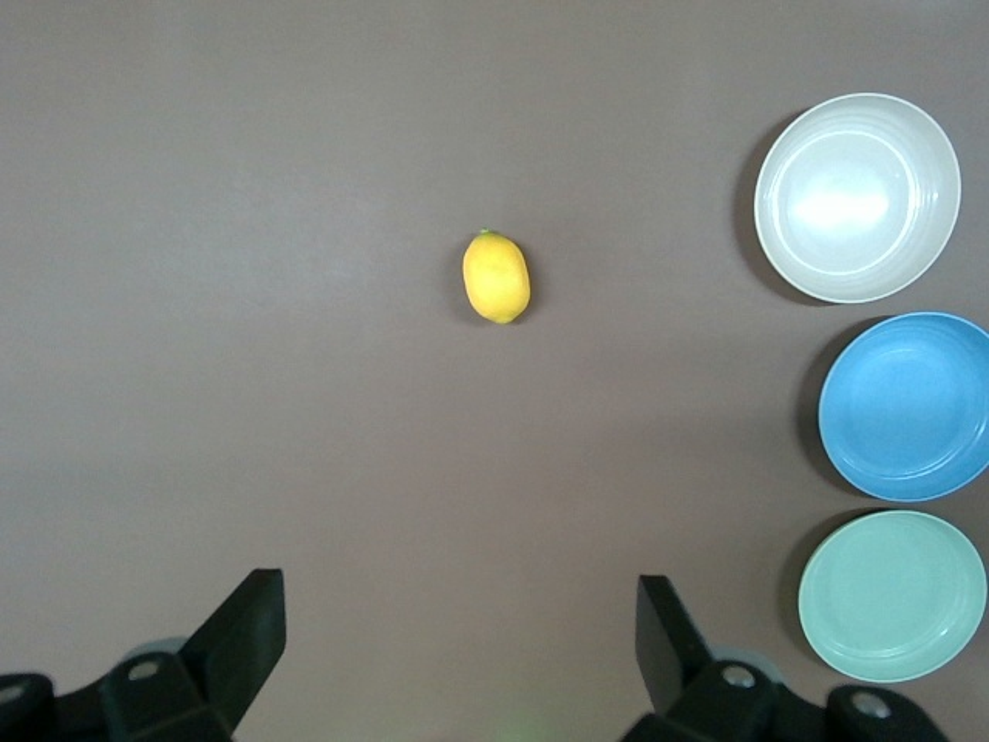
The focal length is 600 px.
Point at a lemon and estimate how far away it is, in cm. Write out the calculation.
Location: (496, 274)
Edge pixels: (484, 230), (507, 322)
Span in pixels = √((507 − 484)² + (322 − 230)²) = 95 px
Real span ≈ 9.0 cm
Depth = focal length × real span / span in pixels = 600 × 9.0 / 95 = 56.8 cm
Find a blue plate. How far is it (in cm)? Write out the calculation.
Location: (904, 398)
Edge pixels: (904, 316), (904, 501)
Span in pixels = 501 − 316 = 185 px
Real span ≈ 19.5 cm
Depth = focal length × real span / span in pixels = 600 × 19.5 / 185 = 63.2 cm
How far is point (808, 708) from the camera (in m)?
0.104
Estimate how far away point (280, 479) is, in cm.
65.7
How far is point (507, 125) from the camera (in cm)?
59.6
